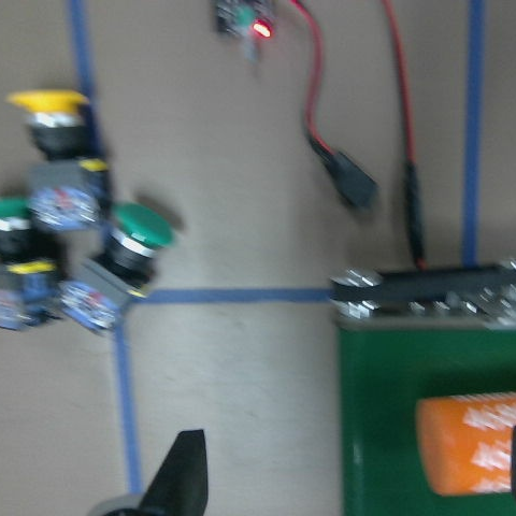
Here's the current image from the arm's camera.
Q1. From the tips of the fingers, how far forward along the approach axis is the plain orange cylinder? Roughly is fine. Use a full sentence.
A1. Along the tool axis, the plain orange cylinder sits beyond the tool tip by 118 millimetres.

Q2. For the gripper to line up with the green-capped button near (142, 225), what vertical move in the tool frame is needed? Roughly is fine. Use a full sentence.
A2. Looking through the wrist camera, the vertical separation between the gripper's forward line and the green-capped button near (142, 225) is 61 millimetres up.

Q3. How much approach distance remains between the fingertips and the green-capped button near (142, 225)? Roughly is fine. Use a full sentence.
A3. Counting only the direction the gripper points, the green-capped button near (142, 225) is ahead of the jaw tips by 163 millimetres.

Q4. Give the horizontal offset in the image from the fingertips to the plain orange cylinder. Roughly is fine. Use a full sentence.
A4. Compared with the fingertips, the plain orange cylinder sits off to the side by 71 millimetres to the right.

Q5. If I wanted my jaws lined up with the green-capped button near (142, 225), how far would I slide sideways? Roughly is fine. Use a full sentence.
A5. The arm's lateral step to align the jaws with the green-capped button near (142, 225) is 124 millimetres to the left.

